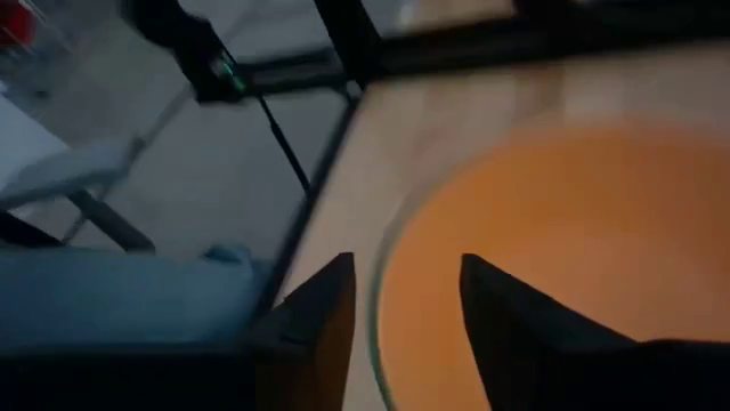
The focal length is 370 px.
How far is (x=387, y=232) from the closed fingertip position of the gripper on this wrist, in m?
0.195

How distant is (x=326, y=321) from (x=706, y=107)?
0.343 meters

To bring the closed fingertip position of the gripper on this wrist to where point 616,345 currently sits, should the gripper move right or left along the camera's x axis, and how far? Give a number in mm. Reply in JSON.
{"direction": "right", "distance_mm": 28}

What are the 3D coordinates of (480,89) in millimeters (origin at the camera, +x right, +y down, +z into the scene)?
(114, -118, 370)

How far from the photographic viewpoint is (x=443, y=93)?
0.387 metres

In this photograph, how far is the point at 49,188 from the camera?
0.533 metres

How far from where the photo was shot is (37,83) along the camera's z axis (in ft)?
10.273

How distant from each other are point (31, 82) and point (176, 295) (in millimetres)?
3961

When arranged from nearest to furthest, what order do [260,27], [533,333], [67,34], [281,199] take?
[533,333] < [281,199] < [260,27] < [67,34]

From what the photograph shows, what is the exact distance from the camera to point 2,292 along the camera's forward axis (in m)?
0.487

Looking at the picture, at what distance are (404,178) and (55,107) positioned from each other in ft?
11.004

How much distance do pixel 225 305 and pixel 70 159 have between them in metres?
0.336

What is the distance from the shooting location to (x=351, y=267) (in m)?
0.093

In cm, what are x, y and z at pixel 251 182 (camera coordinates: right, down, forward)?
(-45.5, -9.8, 145.5)

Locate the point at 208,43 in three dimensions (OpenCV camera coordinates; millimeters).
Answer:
(-207, -212, 477)

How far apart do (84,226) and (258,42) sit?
1.343 meters

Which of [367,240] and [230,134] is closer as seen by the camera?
[367,240]

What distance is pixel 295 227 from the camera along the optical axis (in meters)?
0.343

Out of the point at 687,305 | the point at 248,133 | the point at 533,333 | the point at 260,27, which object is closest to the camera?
the point at 533,333

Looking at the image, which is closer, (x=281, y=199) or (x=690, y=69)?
(x=690, y=69)

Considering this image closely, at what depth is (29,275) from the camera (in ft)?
1.655

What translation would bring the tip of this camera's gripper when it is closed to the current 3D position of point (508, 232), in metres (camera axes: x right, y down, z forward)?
(0.082, -0.002, 0.133)

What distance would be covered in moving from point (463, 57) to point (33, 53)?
4282 millimetres

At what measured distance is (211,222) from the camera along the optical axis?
55.02 inches

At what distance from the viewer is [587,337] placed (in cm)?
6.0

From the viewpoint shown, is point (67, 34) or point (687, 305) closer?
point (687, 305)

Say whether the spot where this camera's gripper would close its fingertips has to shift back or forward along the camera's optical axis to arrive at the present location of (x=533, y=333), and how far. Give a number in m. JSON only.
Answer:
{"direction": "back", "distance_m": 0.046}
